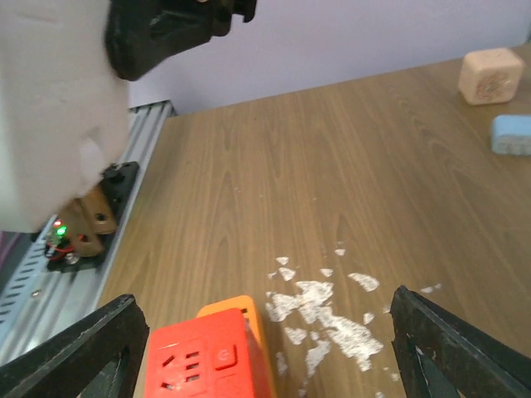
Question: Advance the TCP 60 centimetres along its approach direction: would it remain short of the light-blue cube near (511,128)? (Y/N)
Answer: N.

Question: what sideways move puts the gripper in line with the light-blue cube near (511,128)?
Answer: For the light-blue cube near (511,128): 28.0 centimetres right.

